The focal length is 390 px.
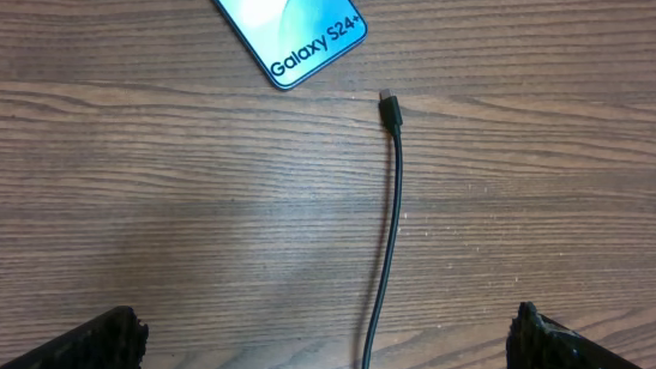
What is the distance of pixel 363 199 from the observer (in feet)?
0.862

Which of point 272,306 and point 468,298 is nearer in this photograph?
point 272,306

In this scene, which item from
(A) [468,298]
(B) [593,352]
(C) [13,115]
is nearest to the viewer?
(B) [593,352]

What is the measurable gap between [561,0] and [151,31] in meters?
0.305

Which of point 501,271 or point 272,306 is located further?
point 501,271

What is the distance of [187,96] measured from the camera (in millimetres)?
244

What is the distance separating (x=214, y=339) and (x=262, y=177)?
0.104 meters

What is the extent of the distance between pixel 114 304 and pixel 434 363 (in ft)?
0.690

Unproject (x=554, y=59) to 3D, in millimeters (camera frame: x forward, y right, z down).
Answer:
(301, 176, -98)

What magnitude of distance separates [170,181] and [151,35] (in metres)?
0.091

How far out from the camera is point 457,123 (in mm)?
281

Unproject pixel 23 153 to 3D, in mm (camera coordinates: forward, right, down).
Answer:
(223, -175, -18)

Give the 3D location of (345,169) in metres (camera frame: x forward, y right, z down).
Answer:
(0.262, 0.012, -0.010)

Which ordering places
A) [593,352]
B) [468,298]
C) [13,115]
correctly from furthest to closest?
[468,298] → [13,115] → [593,352]

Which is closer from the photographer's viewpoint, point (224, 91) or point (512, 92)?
point (224, 91)

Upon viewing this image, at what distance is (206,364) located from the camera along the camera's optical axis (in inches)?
9.32

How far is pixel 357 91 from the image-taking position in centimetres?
26.7

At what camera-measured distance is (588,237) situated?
0.978 ft

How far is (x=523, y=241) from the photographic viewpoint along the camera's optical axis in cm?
28.6

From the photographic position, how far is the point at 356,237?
0.854 feet

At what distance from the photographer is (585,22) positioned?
1.016 feet

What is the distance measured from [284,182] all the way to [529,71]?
0.673ft

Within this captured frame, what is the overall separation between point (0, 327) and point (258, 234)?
151mm
